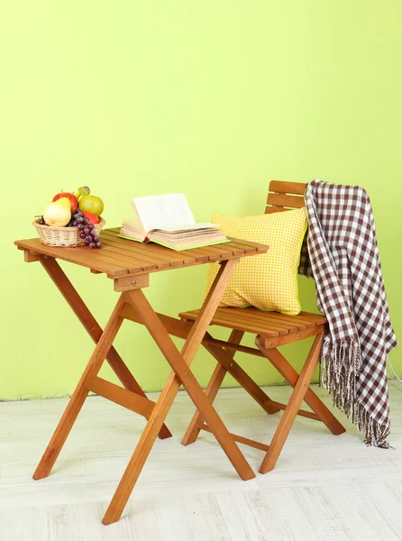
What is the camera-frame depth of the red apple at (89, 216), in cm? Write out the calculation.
Edge pixels: (84, 211), (97, 223)
Real size across the line of sight ≈ 6.5 cm
Apparent size = √((97 − 84)² + (223 − 211)²) = 18 px
Focal length ≈ 770 px
Depth = focal length × real size / apparent size = 770 × 6.5 / 18 = 278.1 cm
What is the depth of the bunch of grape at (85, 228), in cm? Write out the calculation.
Edge pixels: (72, 213), (100, 247)
Real size across the line of sight ≈ 15.4 cm
Apparent size = √((100 − 72)² + (247 − 213)²) = 44 px
Depth = focal length × real size / apparent size = 770 × 15.4 / 44 = 269.5 cm
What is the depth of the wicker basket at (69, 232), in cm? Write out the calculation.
Edge pixels: (32, 224), (105, 223)
Real size across the line of sight ≈ 25.5 cm
Apparent size = √((105 − 32)² + (224 − 223)²) = 73 px
Depth = focal length × real size / apparent size = 770 × 25.5 / 73 = 269.0 cm
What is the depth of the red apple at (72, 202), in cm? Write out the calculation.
Edge pixels: (55, 195), (77, 208)
Real size across the line of sight ≈ 9.4 cm
Apparent size = √((77 − 55)² + (208 − 195)²) = 26 px
Depth = focal length × real size / apparent size = 770 × 9.4 / 26 = 278.4 cm
